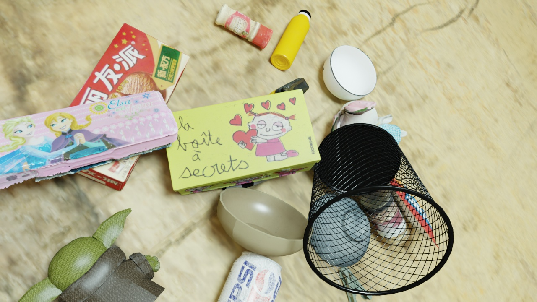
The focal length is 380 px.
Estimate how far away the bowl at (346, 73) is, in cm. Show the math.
Opposite edges: (349, 45), (349, 100)
Real size ≈ 11.4 cm
Apparent size = 100 - 45 = 55 px
Depth = focal length · real size / apparent size = 380 · 11.4 / 55 = 78.8 cm
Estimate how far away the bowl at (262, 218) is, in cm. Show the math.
Opposite edges: (216, 209), (304, 234)
Real size ≈ 14.0 cm
Apparent size = √((304 - 216)² + (234 - 209)²) = 91 px
Depth = focal length · real size / apparent size = 380 · 14.0 / 91 = 58.5 cm
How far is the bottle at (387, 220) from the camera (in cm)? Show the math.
Opposite edges: (375, 191), (396, 244)
Real size ≈ 10.6 cm
Apparent size = √((396 - 375)² + (244 - 191)²) = 57 px
Depth = focal length · real size / apparent size = 380 · 10.6 / 57 = 70.7 cm
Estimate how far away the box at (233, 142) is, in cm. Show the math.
Opposite edges: (167, 157), (313, 130)
Real size ≈ 23.0 cm
Apparent size = √((313 - 167)² + (157 - 130)²) = 148 px
Depth = focal length · real size / apparent size = 380 · 23.0 / 148 = 59.1 cm
